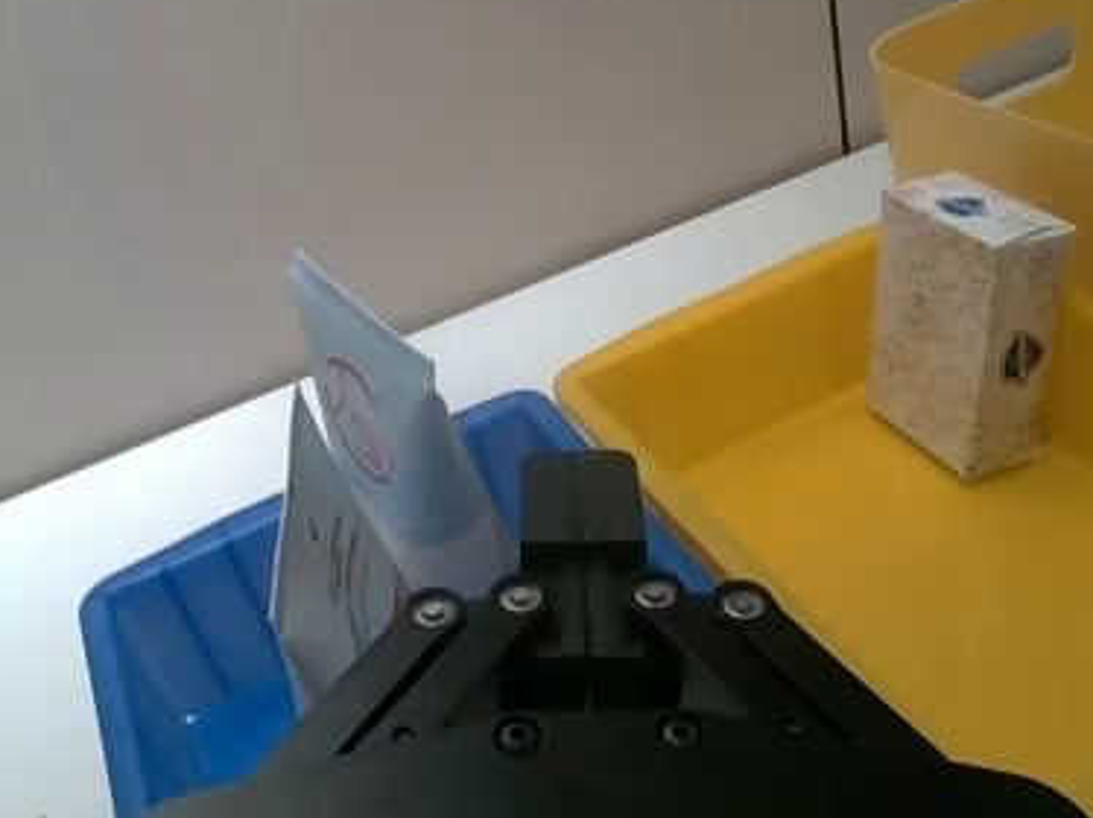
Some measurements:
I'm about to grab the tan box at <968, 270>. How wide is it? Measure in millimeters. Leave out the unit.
65
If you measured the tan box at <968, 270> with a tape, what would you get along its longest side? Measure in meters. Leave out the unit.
0.105
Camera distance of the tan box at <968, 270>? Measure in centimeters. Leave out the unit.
39.6
